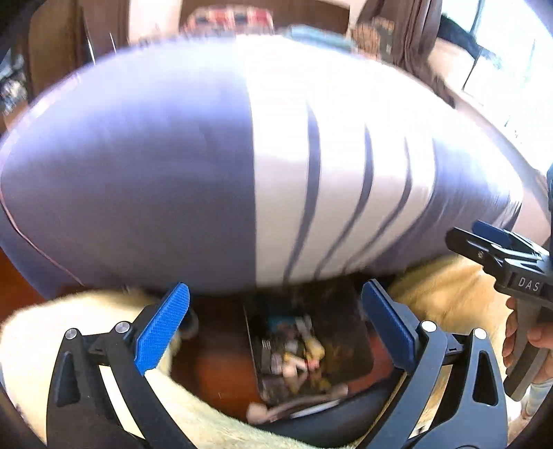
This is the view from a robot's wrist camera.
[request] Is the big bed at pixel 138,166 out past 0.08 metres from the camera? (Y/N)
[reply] Y
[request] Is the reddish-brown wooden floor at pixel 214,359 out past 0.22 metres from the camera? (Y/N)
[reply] Y
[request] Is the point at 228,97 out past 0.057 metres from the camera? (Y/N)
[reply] Y
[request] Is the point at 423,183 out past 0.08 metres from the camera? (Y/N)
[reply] Y
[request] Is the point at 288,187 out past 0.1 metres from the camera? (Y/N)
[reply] Y
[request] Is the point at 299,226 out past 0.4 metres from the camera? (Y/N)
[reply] N
